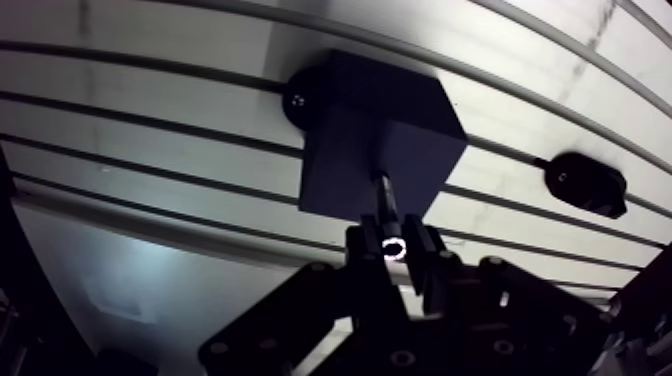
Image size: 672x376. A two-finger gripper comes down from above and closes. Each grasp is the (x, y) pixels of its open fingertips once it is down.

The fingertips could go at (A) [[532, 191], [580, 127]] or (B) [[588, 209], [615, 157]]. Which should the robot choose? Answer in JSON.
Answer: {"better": "B", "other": "slips"}

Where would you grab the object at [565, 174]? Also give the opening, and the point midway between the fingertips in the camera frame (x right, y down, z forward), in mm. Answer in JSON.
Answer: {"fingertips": [[567, 207], [620, 156]], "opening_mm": 71, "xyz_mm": [242, -8, 279]}

